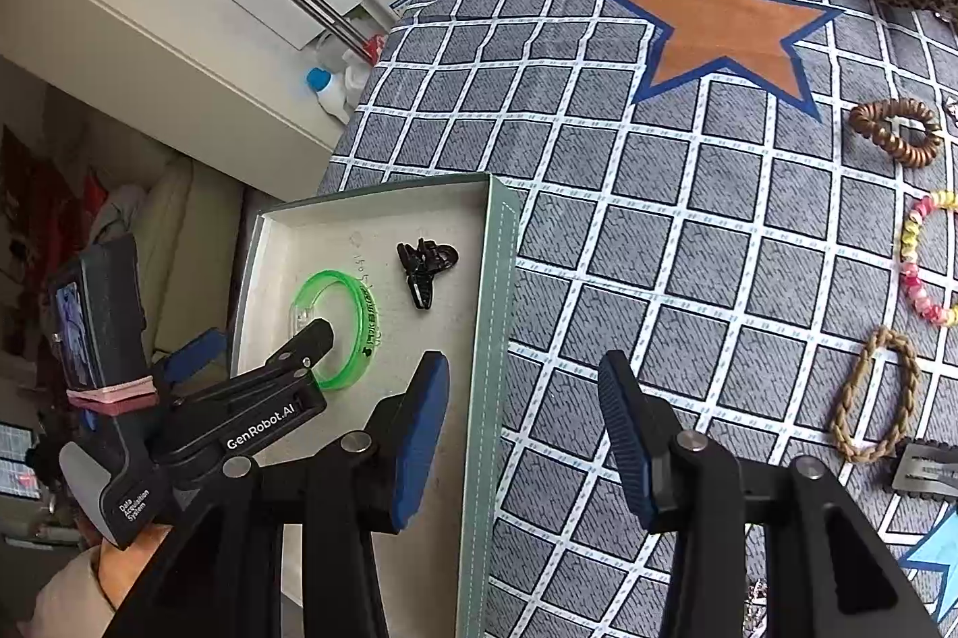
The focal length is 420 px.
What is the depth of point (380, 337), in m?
0.235
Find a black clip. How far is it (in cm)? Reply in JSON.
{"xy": [429, 259], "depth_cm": 21.9}
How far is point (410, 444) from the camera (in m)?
0.079
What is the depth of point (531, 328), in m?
0.206
